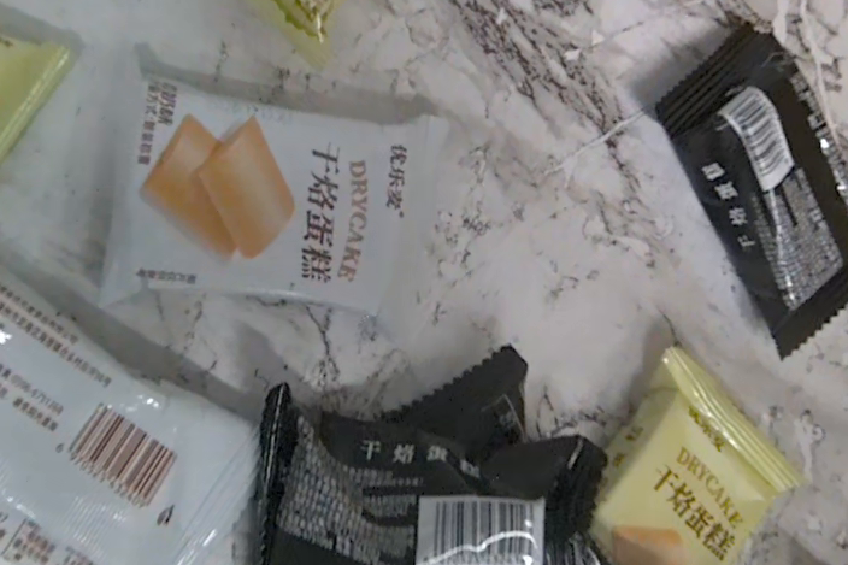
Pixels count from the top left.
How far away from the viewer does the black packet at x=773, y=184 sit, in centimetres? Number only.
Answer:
22.5
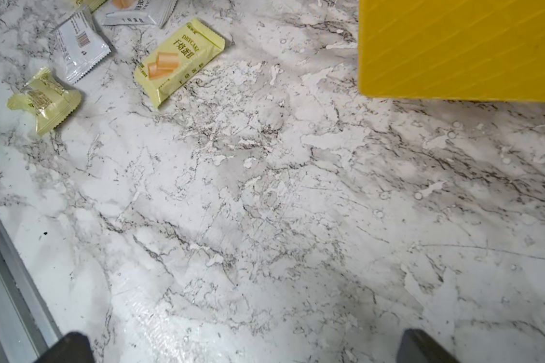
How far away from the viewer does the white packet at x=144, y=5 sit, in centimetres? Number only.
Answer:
37.7
